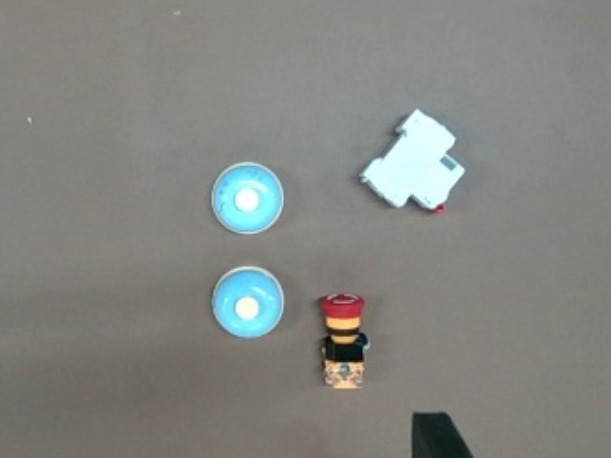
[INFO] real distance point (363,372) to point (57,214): 312 millimetres
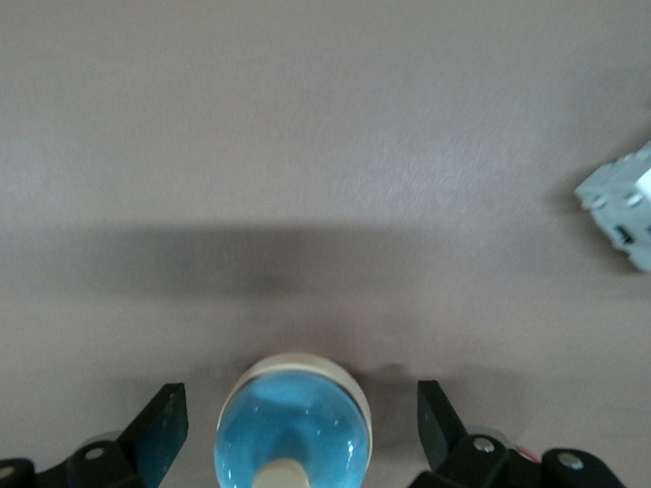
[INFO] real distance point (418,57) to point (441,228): 68 millimetres
